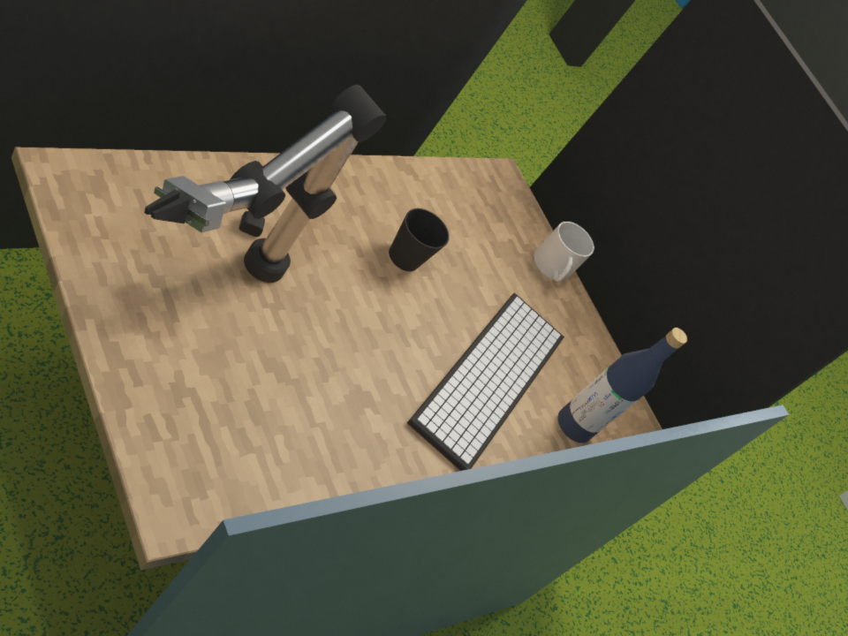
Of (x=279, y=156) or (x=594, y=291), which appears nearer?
(x=279, y=156)

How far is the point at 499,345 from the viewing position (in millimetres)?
2030

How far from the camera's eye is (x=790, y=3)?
4397 millimetres

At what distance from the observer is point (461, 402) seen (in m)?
1.901

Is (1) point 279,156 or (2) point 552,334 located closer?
(1) point 279,156

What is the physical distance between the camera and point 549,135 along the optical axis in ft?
12.117

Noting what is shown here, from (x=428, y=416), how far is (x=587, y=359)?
451 millimetres

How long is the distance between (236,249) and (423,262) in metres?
0.356

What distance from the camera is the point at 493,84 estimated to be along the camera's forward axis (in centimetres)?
370.1

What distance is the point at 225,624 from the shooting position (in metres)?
1.605

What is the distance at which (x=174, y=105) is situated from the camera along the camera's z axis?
7.235 feet

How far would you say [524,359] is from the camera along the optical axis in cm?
204.3

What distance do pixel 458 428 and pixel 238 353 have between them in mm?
391

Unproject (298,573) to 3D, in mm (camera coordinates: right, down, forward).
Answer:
(-173, 352, 1525)

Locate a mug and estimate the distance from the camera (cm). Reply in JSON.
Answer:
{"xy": [564, 251], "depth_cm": 219.4}

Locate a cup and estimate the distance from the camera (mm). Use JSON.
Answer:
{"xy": [424, 232], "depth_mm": 2058}

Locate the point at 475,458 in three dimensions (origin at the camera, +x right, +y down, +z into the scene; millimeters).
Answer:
(86, 233, 1848)

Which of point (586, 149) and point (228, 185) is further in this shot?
point (586, 149)

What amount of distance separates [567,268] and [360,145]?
2.180 ft
